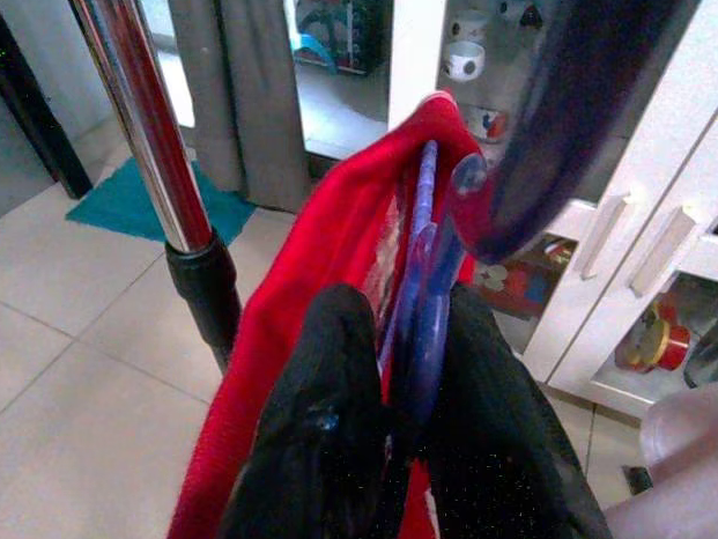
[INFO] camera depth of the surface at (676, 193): 53.7 centimetres
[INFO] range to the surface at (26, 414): 91.2 centimetres
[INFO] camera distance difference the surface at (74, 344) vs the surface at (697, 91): 54.2 centimetres
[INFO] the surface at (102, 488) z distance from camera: 82.5 centimetres
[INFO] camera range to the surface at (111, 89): 16.1 centimetres
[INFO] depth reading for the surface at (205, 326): 25.6 centimetres
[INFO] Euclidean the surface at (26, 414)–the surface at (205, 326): 91.2 centimetres
